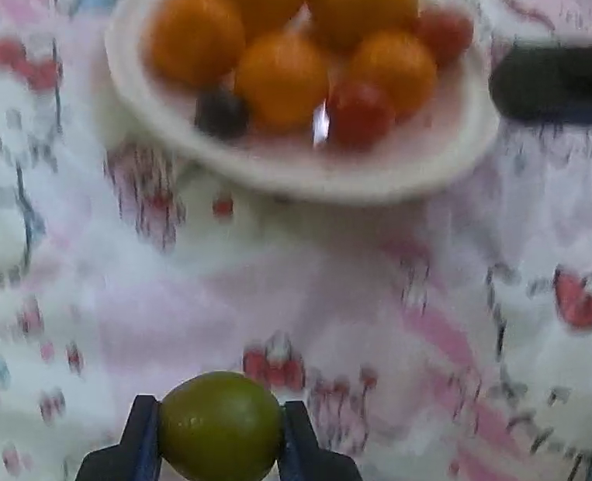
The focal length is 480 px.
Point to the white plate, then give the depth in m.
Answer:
[409,167], 0.203 m

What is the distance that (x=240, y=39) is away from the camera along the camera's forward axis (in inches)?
8.07

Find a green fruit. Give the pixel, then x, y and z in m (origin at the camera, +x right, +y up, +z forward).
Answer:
(219, 431), at (-0.017, -0.043, 0.101)

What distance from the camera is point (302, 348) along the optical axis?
0.179 metres

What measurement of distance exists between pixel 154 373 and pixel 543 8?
360 millimetres

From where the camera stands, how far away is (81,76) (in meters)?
0.201

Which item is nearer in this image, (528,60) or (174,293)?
(528,60)

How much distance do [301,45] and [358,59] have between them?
34 mm

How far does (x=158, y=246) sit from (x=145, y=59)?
9.4cm

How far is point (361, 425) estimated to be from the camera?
169 millimetres

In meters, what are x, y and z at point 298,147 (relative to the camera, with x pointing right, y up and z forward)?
(0.002, 0.042, 0.213)

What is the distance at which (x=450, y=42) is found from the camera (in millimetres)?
229

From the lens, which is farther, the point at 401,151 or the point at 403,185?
the point at 401,151

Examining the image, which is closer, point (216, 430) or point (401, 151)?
point (216, 430)

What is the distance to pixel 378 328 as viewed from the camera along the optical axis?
189mm

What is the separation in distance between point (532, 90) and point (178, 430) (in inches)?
5.12

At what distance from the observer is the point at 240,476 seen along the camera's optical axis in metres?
0.102

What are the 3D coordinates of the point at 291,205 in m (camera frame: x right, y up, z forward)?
(-0.002, 0.015, 0.202)

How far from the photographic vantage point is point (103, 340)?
156 mm
